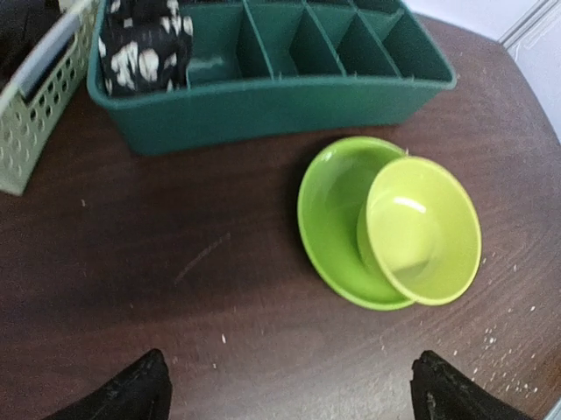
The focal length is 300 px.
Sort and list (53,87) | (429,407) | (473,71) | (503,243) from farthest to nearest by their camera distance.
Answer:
1. (473,71)
2. (503,243)
3. (53,87)
4. (429,407)

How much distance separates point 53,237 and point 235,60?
22.9 cm

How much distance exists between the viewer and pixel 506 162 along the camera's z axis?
344 millimetres

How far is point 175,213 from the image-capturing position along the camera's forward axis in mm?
215

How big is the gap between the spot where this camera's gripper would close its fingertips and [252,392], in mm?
126

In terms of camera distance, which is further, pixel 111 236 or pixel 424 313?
pixel 424 313

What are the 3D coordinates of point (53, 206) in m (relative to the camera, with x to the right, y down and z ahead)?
(-0.191, -0.010, 0.189)

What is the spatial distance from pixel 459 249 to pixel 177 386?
248mm

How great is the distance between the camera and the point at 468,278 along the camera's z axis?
0.198 meters

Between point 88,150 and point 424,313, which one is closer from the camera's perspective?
point 88,150

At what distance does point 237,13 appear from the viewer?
0.214 meters

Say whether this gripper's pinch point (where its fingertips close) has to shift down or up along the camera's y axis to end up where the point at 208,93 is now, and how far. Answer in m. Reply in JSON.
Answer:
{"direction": "up", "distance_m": 0.127}

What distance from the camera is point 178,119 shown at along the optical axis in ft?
0.588

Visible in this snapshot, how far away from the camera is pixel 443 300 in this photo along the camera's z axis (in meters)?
0.186

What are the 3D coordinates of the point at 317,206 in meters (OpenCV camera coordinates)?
(0.024, -0.010, 0.235)

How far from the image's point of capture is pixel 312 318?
8.56 inches

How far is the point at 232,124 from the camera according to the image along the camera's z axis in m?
0.210

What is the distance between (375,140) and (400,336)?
17.8 cm

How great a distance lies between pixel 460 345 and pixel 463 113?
0.302 metres

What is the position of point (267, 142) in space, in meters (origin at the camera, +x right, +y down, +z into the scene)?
(-0.018, -0.067, 0.252)

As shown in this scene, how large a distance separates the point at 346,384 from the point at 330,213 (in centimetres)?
14.1

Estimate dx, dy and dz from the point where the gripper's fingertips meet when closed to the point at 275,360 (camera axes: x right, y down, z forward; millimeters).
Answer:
(-10, 53, 108)

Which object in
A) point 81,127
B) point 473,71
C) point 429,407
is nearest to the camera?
point 429,407

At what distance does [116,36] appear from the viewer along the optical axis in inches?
6.09

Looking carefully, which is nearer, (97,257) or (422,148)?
(97,257)

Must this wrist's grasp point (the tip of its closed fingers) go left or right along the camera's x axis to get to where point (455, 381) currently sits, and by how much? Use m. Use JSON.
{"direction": "right", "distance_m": 0.047}

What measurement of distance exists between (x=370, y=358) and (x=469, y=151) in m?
0.280
